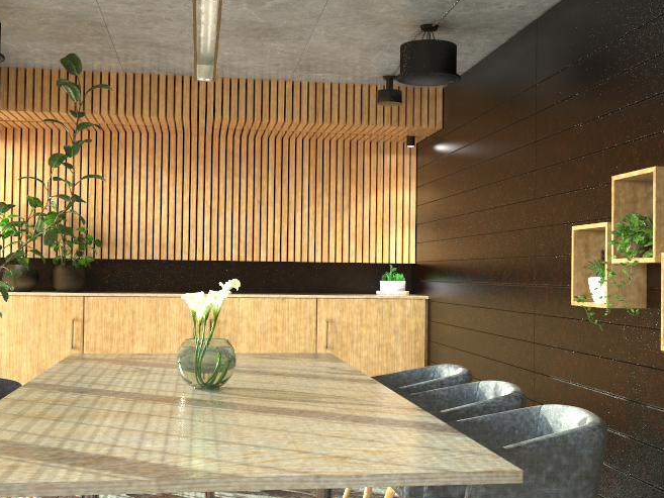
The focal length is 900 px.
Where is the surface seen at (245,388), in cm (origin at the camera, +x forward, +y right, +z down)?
(447, -43, 70)

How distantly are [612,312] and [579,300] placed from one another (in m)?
0.78

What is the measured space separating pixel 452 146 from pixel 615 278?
425 cm

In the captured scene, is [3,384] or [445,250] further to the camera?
[445,250]

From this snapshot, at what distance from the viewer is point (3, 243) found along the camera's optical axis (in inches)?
391

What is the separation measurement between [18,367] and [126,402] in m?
5.87

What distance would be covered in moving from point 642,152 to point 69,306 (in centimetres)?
631

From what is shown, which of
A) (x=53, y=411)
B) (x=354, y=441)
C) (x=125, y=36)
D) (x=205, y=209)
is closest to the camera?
(x=354, y=441)

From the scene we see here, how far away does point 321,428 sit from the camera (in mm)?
3329

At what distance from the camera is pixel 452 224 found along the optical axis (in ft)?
29.8

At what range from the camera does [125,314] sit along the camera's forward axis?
948cm

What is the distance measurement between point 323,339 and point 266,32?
12.0ft

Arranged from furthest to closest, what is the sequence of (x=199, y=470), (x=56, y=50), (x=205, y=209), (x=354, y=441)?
(x=205, y=209) → (x=56, y=50) → (x=354, y=441) → (x=199, y=470)

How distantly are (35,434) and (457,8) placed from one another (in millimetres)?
4713

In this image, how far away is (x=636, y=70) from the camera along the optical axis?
527 centimetres

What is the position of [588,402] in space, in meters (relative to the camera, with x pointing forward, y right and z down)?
(5.83, 1.68, 1.01)

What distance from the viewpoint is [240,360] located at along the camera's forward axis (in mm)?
5916

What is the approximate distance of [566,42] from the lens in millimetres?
6298

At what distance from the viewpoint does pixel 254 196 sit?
1052 cm

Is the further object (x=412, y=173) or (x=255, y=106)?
(x=412, y=173)

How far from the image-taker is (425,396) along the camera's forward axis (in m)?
4.91

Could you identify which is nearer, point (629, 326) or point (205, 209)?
point (629, 326)

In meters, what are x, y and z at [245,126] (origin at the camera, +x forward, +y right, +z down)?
(9.59, -0.93, -1.30)
